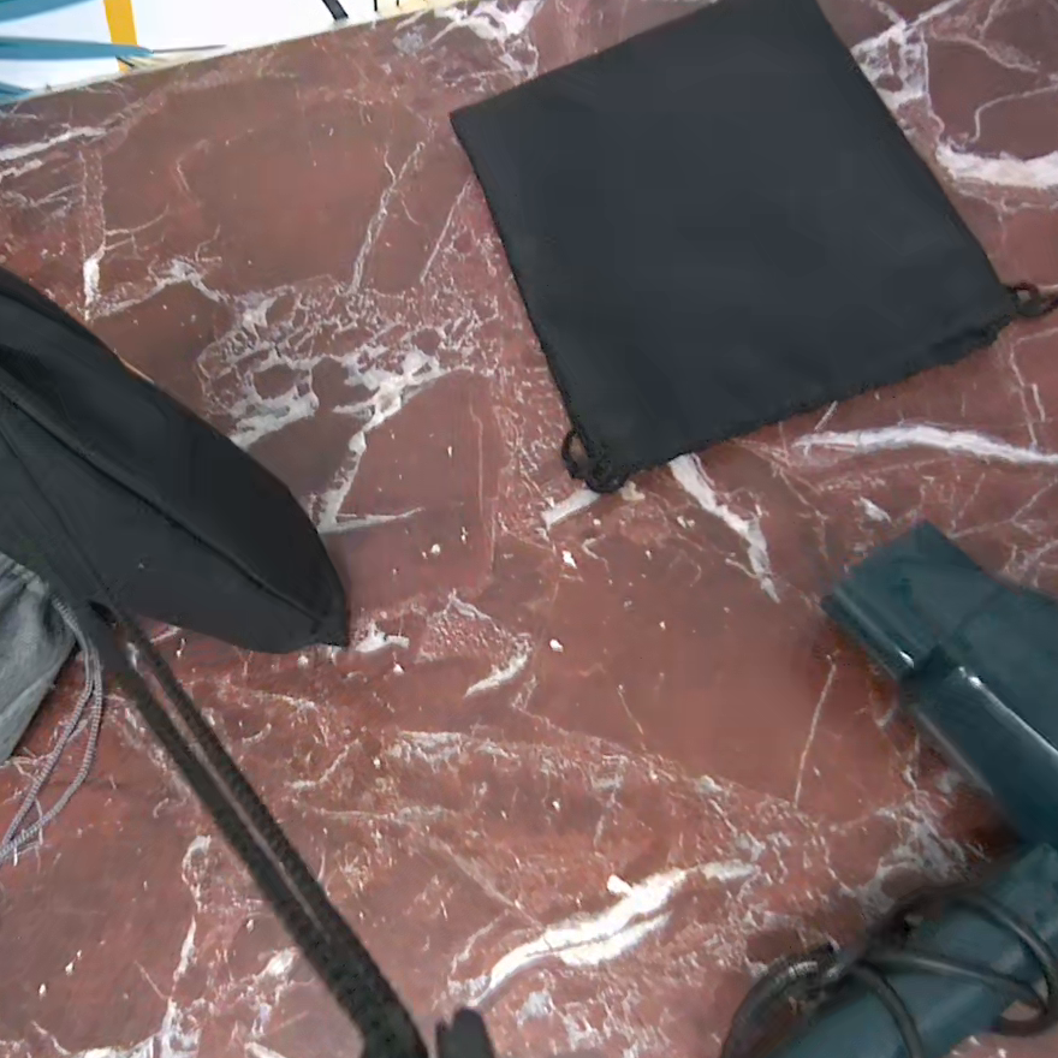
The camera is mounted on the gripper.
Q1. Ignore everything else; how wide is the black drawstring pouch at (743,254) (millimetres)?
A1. I'd say 205 millimetres.

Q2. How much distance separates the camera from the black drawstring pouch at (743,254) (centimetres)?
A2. 41.5 centimetres from the camera.

